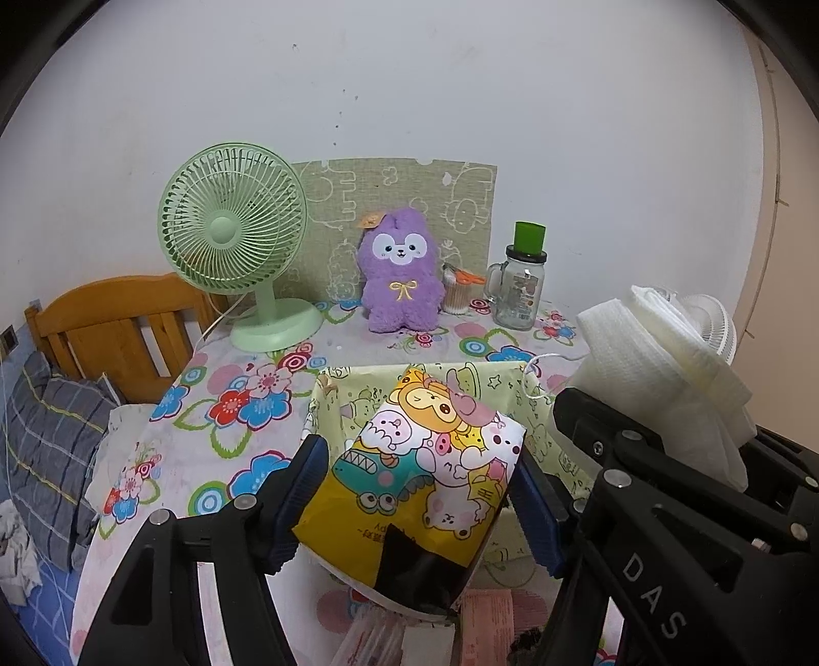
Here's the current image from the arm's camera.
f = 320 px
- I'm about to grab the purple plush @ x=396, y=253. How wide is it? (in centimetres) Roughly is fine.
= 12
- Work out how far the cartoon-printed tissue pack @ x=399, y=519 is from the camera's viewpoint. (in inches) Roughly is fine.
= 3
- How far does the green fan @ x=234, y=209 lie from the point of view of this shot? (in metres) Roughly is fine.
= 0.31
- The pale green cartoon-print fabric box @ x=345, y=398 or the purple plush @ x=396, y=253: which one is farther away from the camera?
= purple plush
